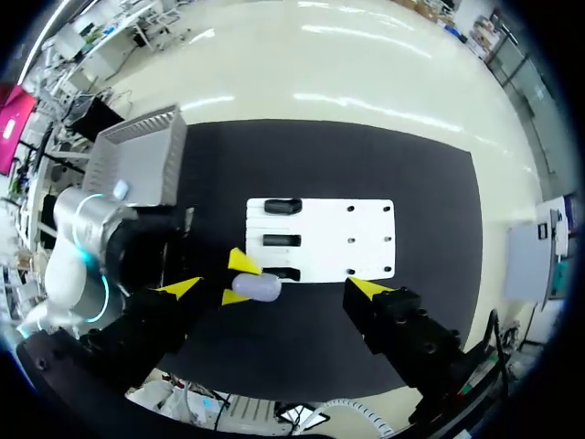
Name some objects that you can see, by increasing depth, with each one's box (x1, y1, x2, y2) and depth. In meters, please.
white plastic board: [246, 198, 396, 283]; 0.349 m
gray plastic basket: [82, 105, 187, 206]; 0.415 m

